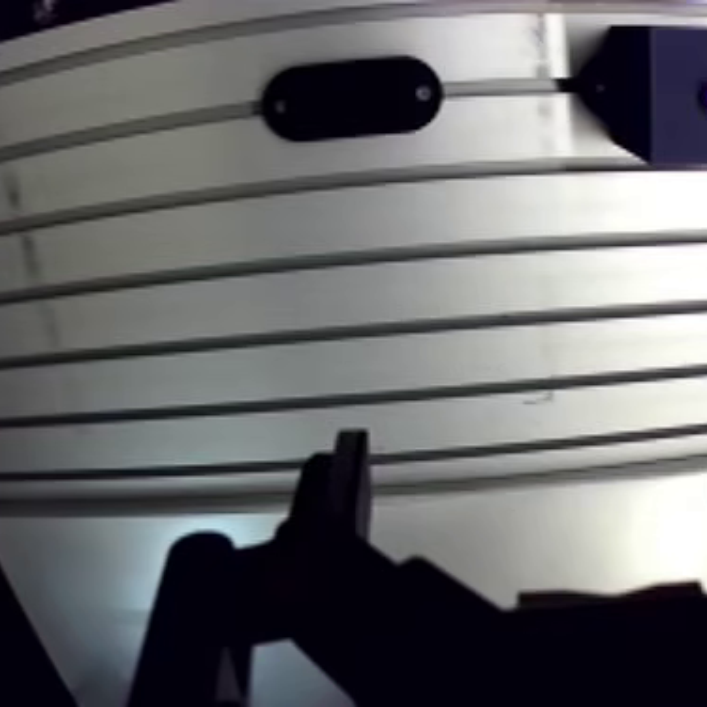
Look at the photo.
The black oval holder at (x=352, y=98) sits 389 mm from the camera.
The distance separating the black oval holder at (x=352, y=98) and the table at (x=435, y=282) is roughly 129 mm.
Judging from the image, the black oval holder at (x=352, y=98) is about 107 mm long.
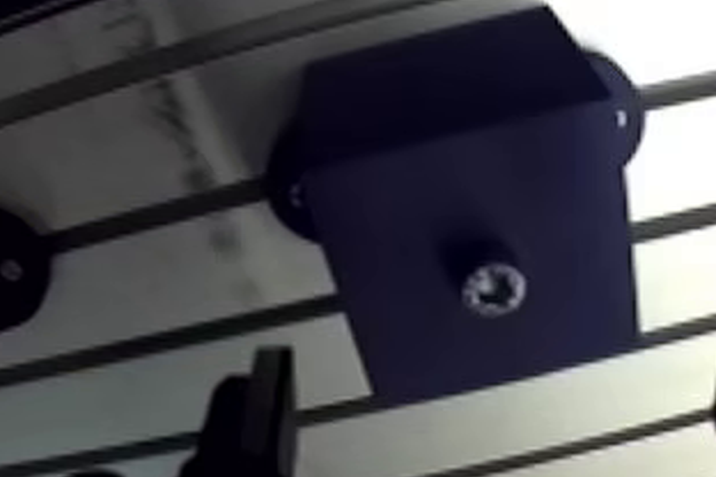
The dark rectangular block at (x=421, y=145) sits 196 mm from the camera.
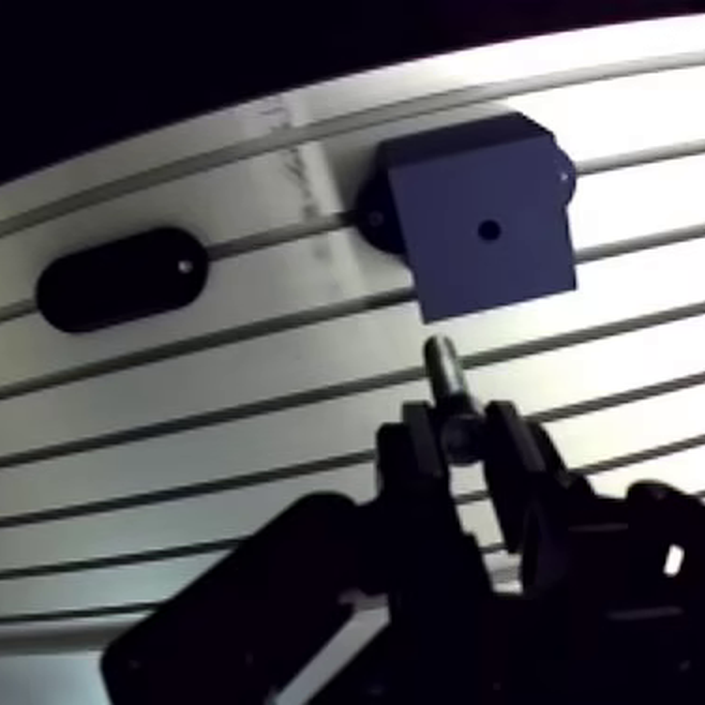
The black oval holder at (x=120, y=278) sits 378 mm from the camera.
